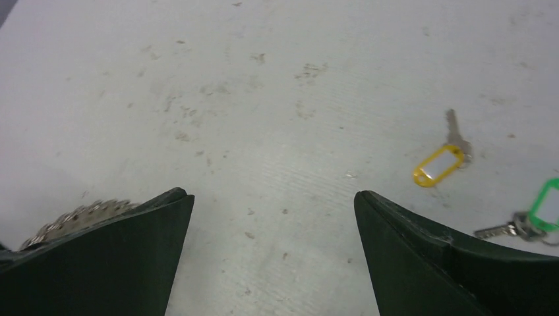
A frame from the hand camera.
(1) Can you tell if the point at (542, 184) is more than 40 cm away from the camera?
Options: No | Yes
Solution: No
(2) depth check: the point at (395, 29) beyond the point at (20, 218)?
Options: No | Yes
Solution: No
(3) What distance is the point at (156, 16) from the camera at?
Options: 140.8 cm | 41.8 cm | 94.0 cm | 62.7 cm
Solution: 41.8 cm
